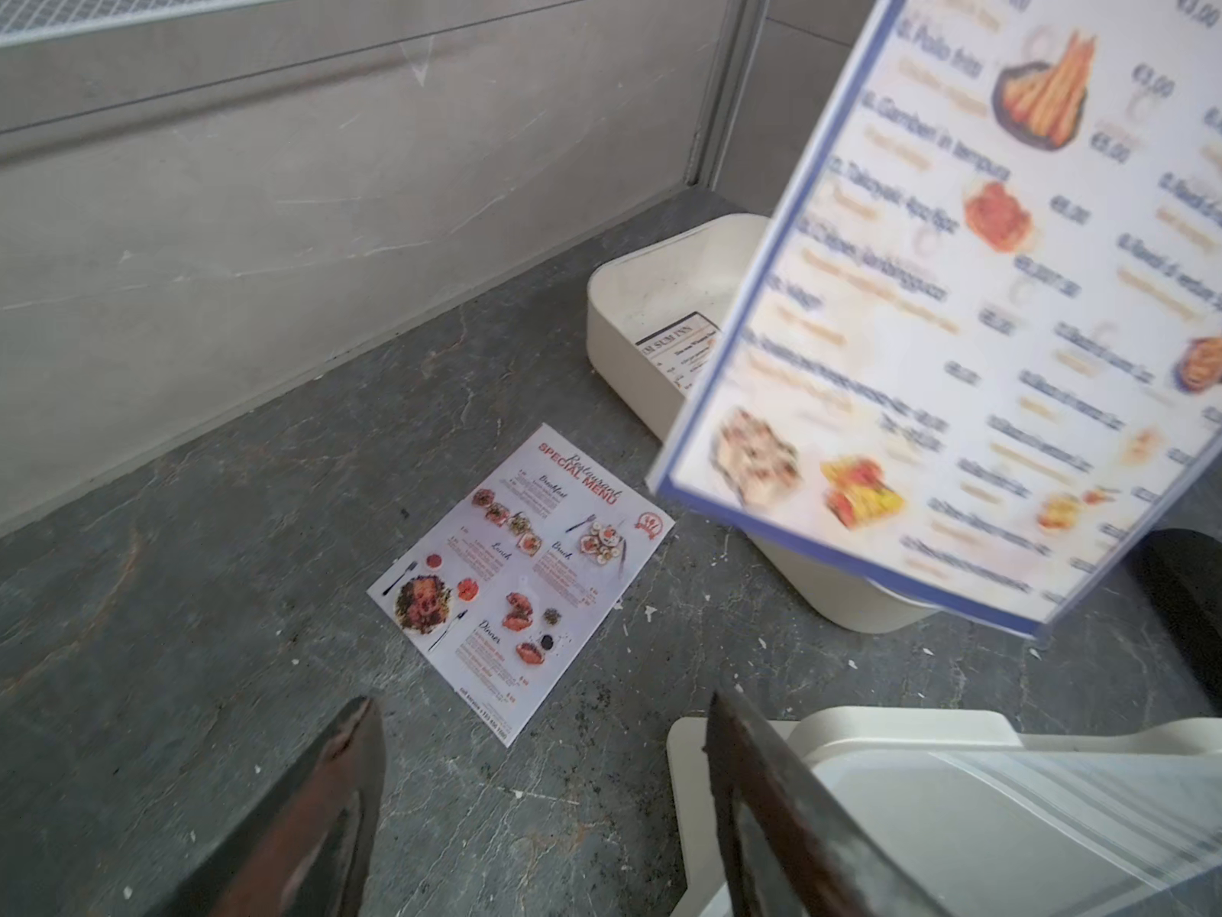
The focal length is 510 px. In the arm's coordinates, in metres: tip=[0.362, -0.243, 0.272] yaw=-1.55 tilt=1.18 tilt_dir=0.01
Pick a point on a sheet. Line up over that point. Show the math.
Sheet: pixel (516, 572)
Where the gripper would land: (528, 848)
Gap right in the image ≈ -0.012 m
Gap up in the image ≈ 0.154 m
Image right, in the arm's axes = (cos(yaw), sin(yaw)) = (cos(-1.55), sin(-1.55)) = (0.021, -1.000)
Image up, in the arm's axes = (-sin(yaw), cos(yaw)) = (1.000, 0.021)
Move = gap right × image right + gap up × image up = -0.012 × (0.021, -1.000) + 0.154 × (1.000, 0.021) = (0.154, 0.015) m
Target = tip + move = (0.362, -0.243) + (0.154, 0.015) = (0.516, -0.228) m
Distance to move = √(0.154² + 0.015²) = 0.155 m
Already lined up (within 0.02 m)? 0.155 ≥ 0.02, so no
